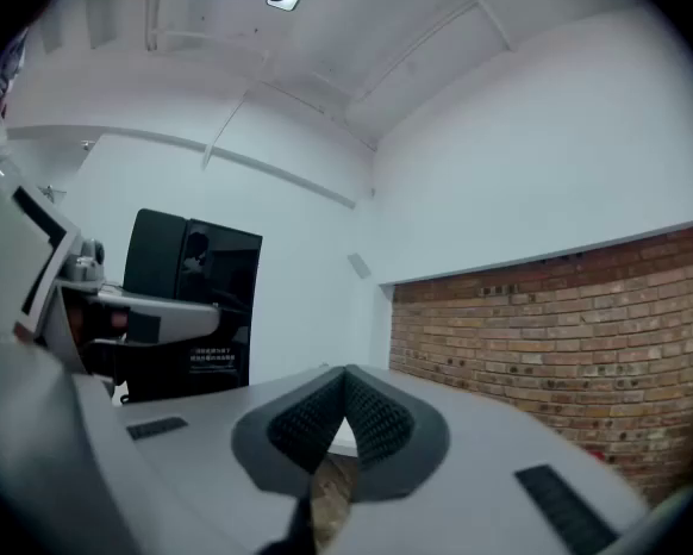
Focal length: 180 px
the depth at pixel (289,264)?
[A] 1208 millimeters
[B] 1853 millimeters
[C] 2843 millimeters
A
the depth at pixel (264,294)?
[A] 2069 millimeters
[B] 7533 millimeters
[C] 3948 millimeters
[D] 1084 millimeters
D
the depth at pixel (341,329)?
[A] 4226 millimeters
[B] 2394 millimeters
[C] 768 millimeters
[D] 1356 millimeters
D
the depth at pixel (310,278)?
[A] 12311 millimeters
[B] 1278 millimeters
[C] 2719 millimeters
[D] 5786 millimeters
B
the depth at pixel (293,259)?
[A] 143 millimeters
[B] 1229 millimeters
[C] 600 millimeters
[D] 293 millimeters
B
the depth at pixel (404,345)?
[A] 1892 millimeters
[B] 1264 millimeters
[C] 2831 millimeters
B
